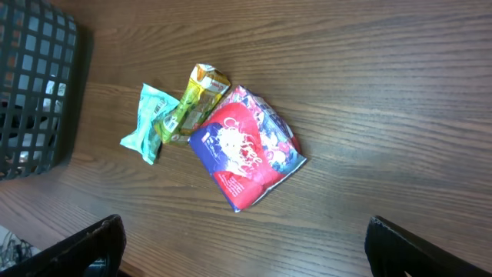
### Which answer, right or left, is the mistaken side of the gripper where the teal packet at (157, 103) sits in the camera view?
Right

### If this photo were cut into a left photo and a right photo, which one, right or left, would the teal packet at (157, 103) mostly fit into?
Left

